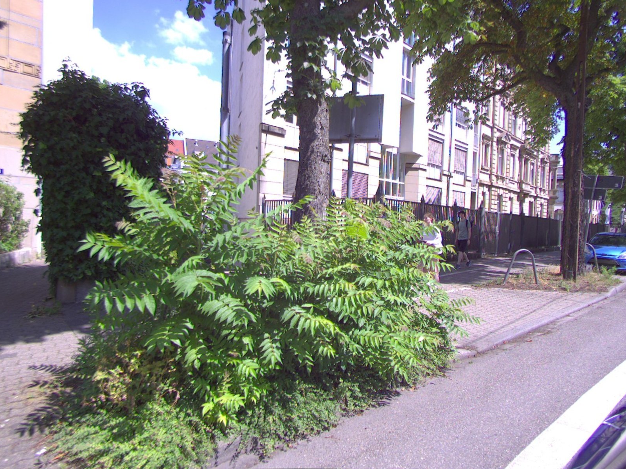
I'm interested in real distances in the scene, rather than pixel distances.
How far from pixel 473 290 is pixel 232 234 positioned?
714cm

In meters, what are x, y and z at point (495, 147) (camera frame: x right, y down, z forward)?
(14.97, -6.90, 32.14)

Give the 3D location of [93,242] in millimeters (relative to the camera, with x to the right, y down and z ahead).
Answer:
(-1616, 56, 2815)

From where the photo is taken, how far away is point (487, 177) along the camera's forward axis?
31.5 m

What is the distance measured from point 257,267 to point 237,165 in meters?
0.93

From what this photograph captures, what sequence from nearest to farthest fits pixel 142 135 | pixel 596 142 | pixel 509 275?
pixel 142 135 → pixel 509 275 → pixel 596 142

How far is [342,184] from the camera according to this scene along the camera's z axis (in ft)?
71.4

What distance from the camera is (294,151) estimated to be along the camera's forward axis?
1659 centimetres

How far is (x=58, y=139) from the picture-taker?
16.5ft

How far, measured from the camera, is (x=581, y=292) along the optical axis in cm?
926

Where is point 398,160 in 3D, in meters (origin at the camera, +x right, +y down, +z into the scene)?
(5.14, -4.32, 23.43)

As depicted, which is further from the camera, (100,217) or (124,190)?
(124,190)

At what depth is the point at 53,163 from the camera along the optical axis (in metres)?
5.07

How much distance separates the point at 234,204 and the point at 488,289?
24.6ft

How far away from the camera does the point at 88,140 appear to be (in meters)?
5.16

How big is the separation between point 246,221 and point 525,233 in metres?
21.0

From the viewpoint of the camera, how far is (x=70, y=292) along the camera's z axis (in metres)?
5.52

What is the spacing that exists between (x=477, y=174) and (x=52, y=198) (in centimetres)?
3013

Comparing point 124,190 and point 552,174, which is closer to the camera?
point 124,190

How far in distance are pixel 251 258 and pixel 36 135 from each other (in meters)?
4.33

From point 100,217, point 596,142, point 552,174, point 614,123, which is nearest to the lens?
point 100,217

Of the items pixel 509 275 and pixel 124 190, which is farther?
pixel 124 190

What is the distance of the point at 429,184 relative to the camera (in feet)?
82.6
